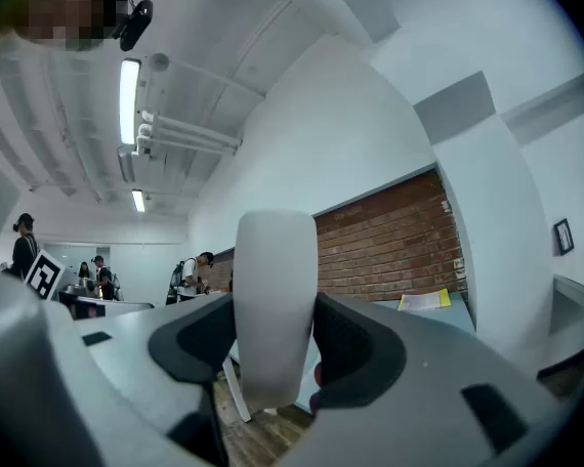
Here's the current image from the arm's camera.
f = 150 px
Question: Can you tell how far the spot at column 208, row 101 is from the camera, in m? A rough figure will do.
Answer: About 1.42 m.

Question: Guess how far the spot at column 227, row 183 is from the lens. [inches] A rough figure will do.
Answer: About 85 in.

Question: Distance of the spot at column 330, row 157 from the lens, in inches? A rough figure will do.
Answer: About 38 in.

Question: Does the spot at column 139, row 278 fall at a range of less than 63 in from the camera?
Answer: No.

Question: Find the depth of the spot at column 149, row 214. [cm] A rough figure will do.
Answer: About 354 cm.

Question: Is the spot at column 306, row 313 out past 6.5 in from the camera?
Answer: No.

